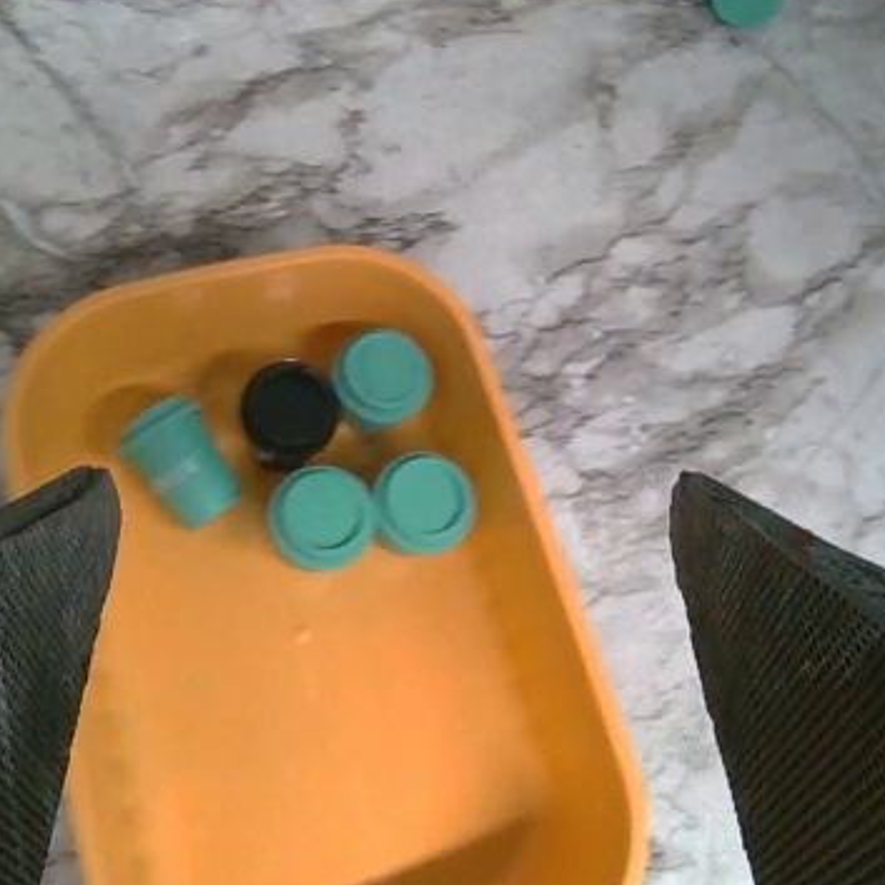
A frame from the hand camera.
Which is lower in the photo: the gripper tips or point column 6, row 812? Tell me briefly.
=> In the photo, point column 6, row 812 appears lower than the gripper tips.
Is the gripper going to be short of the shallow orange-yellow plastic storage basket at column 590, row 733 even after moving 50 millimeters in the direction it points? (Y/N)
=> N
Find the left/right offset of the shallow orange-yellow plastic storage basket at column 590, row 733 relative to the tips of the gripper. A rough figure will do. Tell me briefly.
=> Maybe 68 millimeters to the right.
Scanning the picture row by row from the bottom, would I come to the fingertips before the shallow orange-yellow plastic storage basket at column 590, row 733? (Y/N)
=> N.
